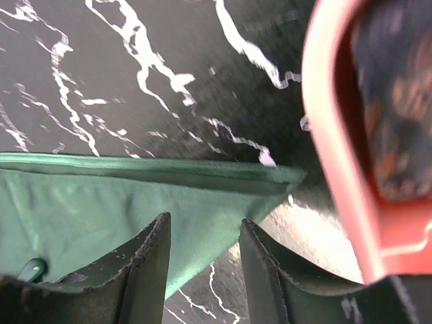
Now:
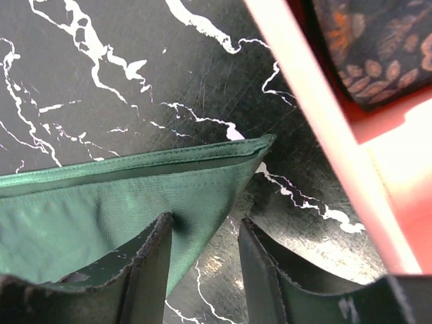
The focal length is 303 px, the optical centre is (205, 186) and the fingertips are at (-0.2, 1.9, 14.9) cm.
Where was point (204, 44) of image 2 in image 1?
[253, 74]
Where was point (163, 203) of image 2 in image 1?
[191, 209]
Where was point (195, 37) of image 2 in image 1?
[245, 65]
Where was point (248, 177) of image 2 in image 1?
[275, 203]
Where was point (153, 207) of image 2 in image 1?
[181, 210]
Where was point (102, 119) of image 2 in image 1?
[143, 122]
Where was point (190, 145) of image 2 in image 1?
[224, 160]
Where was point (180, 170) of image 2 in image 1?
[211, 183]
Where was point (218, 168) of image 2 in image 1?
[247, 188]
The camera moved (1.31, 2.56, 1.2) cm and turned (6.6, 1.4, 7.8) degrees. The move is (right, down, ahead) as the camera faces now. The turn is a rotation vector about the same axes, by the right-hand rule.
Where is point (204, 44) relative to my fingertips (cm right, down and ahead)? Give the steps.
In image 1: (253, 74)
Lens distortion: small
Without the rotation = (253, 74) rotated by (-6.6, -1.4, -7.8) degrees = (231, 108)
Shift in y = 108 - 44 = 64 px
Pixels from centre = 108 - 186 = -78 px
Depth = (focal length × move down - pixels from centre × move ahead) / shift = (303 × 2.56 - (-78) × 1.2) / 64 = (775.68 - (-93.6)) / 64 = 869.28 / 64 = 13.6 cm
Right of the camera = (x - centre x) × depth / focal length = (204 - 205) × 13.6 / 303 = 0.0 cm
Down from the camera = (y - centre y) × depth / focal length = (44 - 186) × 13.6 / 303 = -6.4 cm
Offset = (right, down, depth) - fingertips = (0.0, -6.4, 13.6) - (-0.2, 1.9, 14.9) = (0.2, -8.3, -1.3) cm
Between the fingers? no
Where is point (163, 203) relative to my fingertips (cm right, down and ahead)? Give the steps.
In image 1: (191, 209)
Lens distortion: small
Without the rotation = (191, 209) rotated by (-6.6, -1.4, -7.8) degrees = (189, 247)
Shift in y = 247 - 203 = 44 px
Pixels from centre = 247 - 186 = 61 px
Depth = (focal length × move down - pixels from centre × move ahead) / shift = (303 × 2.56 - 61 × 1.2) / 44 = (775.68 - 73.2) / 44 = 702.48 / 44 = 16.0 cm
Right of the camera = (x - centre x) × depth / focal length = (163 - 205) × 16.0 / 303 = -2.2 cm
Down from the camera = (y - centre y) × depth / focal length = (203 - 186) × 16.0 / 303 = 0.9 cm
Offset = (right, down, depth) - fingertips = (-2.2, 0.9, 16.0) - (-0.2, 1.9, 14.9) = (-2.0, -1.0, 1.1) cm
Between the fingers? maybe
